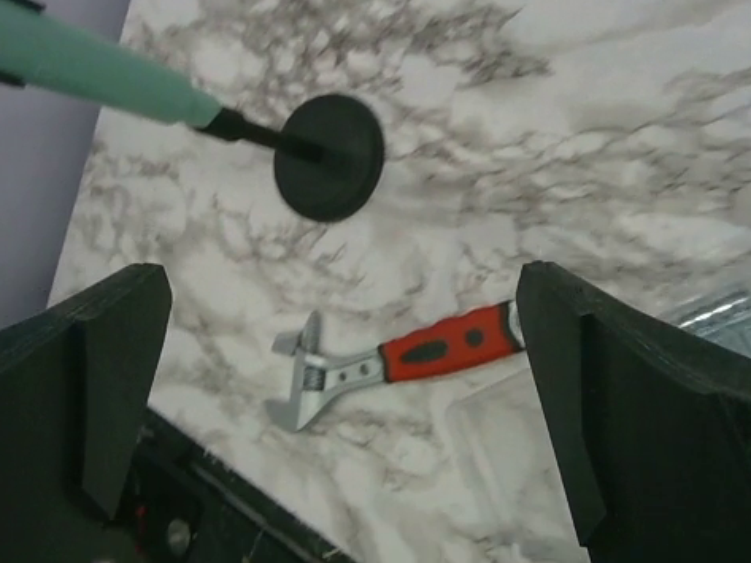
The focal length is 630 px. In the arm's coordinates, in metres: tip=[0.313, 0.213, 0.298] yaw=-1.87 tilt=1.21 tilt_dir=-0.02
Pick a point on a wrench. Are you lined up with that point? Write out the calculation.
Wrench: pixel (470, 340)
Where the gripper would land if lowered vertically: (633, 318)
Error right in the image ≈ -0.100 m
Error up in the image ≈ -0.010 m
Image right, in the arm's axes = (cos(yaw), sin(yaw)) = (cos(-1.87), sin(-1.87)) = (-0.295, -0.956)
Image up, in the arm's axes = (-sin(yaw), cos(yaw)) = (0.956, -0.295)
Move = error right × image right + error up × image up = -0.100 × (-0.295, -0.956) + (-0.010) × (0.956, -0.295) = (0.020, 0.099) m
Goal = tip + move = (0.313, 0.213) + (0.020, 0.099) = (0.333, 0.312) m
Length of the move = √(0.020² + 0.099²) = 0.101 m
Lined up (within 0.02 m)? 0.101 ≥ 0.02, so no
